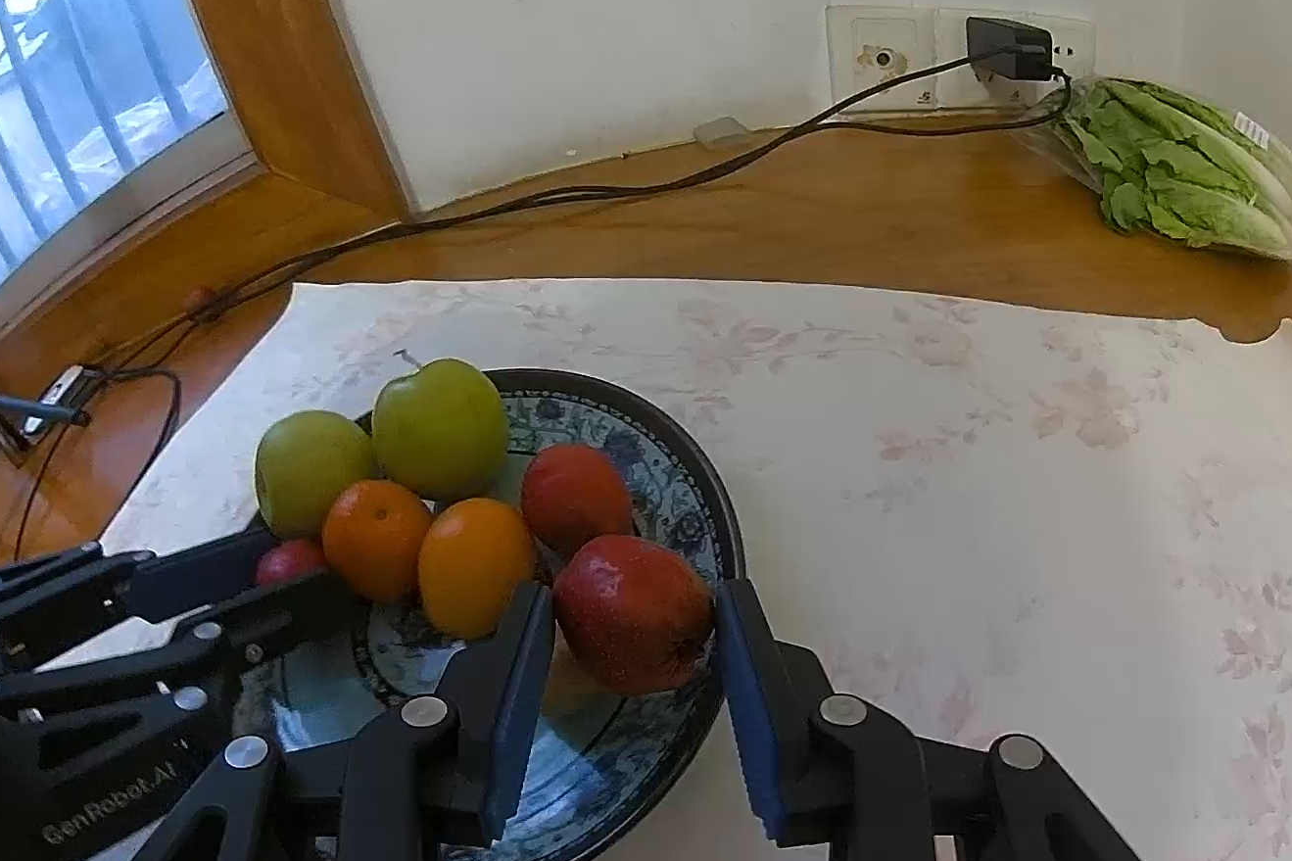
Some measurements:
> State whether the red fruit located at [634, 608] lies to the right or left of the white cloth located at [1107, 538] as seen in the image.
left
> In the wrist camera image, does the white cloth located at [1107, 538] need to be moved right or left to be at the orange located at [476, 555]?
left
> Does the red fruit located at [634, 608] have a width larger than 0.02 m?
yes
